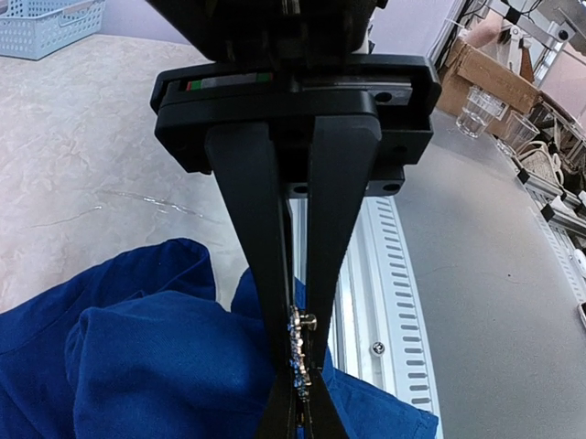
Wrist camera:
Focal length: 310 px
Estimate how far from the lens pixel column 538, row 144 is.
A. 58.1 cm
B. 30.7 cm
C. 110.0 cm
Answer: C.
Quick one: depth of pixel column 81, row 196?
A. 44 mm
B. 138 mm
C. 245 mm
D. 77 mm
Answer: C.
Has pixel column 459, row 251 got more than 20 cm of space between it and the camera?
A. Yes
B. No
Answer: A.
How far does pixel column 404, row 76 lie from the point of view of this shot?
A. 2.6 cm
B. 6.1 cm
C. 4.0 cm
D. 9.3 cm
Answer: D.
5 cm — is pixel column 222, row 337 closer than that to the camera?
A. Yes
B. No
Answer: B.
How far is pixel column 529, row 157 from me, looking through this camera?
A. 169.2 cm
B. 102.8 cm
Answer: B.
